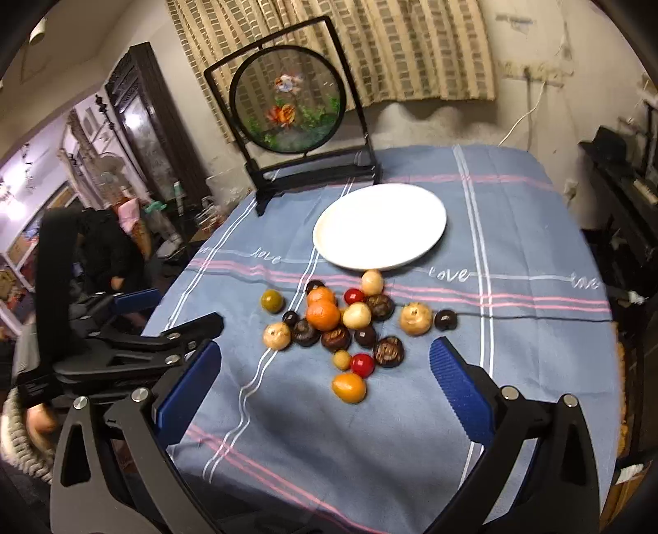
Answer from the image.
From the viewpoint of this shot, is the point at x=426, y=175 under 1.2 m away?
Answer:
yes
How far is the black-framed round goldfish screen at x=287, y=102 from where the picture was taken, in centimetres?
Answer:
51.2 cm
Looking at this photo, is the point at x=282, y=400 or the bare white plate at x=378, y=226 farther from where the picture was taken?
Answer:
the bare white plate at x=378, y=226
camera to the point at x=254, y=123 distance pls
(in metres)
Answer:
0.564 m
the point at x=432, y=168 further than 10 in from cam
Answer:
yes
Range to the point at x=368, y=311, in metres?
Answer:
0.333 m
